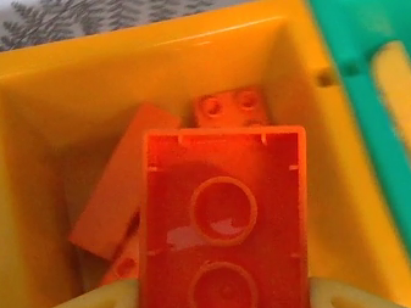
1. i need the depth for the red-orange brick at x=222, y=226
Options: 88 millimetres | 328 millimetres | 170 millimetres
88 millimetres
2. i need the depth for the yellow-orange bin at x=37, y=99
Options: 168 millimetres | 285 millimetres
168 millimetres
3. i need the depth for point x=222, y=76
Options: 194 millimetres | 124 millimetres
194 millimetres
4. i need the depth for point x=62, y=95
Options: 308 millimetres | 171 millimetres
171 millimetres
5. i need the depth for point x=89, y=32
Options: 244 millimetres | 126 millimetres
244 millimetres
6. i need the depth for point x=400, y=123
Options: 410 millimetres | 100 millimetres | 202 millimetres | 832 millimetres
202 millimetres
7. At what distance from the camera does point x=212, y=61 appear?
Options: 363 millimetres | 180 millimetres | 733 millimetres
180 millimetres
